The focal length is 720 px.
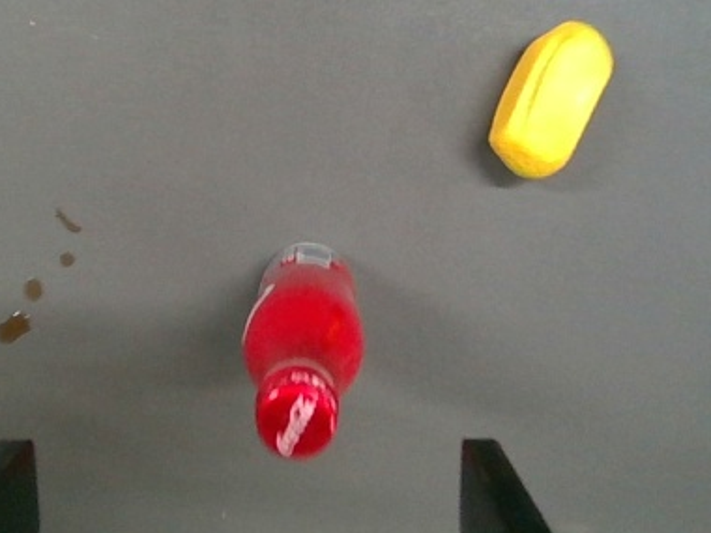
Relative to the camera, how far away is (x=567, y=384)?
44.4 centimetres

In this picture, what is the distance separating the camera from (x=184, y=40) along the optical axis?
0.388 metres

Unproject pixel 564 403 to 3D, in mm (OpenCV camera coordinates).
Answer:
(122, 80, 446)

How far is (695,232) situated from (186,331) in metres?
0.299

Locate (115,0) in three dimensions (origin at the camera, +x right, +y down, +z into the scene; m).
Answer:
(-0.134, -0.148, 0.381)

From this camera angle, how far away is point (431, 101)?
404 mm

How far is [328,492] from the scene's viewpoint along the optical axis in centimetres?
44.9

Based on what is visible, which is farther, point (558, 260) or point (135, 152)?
point (558, 260)

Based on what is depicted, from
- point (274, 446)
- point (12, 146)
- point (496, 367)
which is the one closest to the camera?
point (274, 446)

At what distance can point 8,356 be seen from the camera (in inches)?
16.51

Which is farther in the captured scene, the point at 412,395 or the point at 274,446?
the point at 412,395

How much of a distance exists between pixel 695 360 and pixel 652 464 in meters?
0.068

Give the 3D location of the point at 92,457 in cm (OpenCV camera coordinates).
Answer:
(-16.1, 11.6, 43.6)

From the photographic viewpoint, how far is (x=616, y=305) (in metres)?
0.435

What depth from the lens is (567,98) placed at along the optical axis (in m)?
0.363

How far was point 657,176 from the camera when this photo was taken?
0.421 m

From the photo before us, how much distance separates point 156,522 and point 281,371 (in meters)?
0.245

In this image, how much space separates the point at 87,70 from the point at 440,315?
0.247m

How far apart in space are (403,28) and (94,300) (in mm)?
237

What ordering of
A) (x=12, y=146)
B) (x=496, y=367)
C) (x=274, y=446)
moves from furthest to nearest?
(x=496, y=367)
(x=12, y=146)
(x=274, y=446)

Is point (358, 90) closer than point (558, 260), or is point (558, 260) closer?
point (358, 90)

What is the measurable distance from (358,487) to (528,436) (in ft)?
0.348

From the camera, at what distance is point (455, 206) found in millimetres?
418
